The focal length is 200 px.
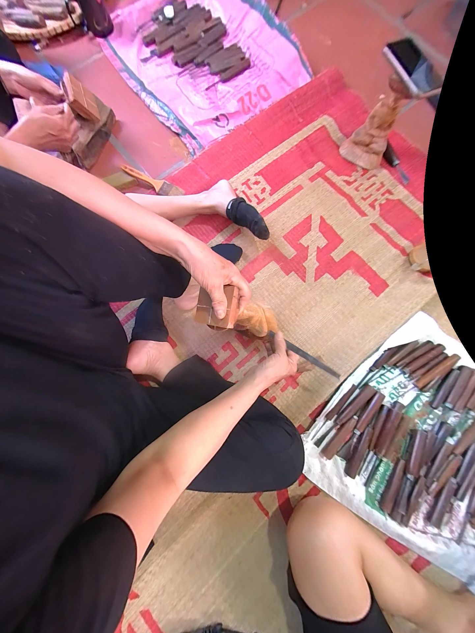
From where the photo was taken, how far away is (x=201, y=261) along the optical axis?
11.29 inches

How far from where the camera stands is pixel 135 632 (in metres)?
0.41

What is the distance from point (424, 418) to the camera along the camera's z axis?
1.553ft

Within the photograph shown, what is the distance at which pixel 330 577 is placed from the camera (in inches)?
12.29

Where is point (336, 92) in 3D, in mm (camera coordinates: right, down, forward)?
(293, -665, 605)

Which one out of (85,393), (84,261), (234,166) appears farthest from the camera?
(234,166)

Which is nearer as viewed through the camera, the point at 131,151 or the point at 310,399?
the point at 310,399

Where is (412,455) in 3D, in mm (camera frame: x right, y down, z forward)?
(383, 305, 448)

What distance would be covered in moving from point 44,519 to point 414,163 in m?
0.97

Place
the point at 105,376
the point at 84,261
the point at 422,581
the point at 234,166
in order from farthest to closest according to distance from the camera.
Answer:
the point at 234,166 → the point at 422,581 → the point at 105,376 → the point at 84,261

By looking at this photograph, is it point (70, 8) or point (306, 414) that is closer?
point (306, 414)

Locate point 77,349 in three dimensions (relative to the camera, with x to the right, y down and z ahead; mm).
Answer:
(-211, 43, 269)

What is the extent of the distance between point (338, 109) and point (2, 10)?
1.06 meters

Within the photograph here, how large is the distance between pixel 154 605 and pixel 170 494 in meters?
0.41

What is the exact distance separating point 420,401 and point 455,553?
29.3 centimetres

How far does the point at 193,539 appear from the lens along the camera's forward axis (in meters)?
0.44

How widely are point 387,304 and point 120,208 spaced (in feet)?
1.98

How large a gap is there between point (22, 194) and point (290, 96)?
0.79 metres

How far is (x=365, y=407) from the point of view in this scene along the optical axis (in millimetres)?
474

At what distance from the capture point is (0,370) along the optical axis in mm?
171

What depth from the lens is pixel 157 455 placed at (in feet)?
0.97

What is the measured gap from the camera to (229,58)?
62.3 centimetres

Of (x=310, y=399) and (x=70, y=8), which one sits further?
(x=70, y=8)
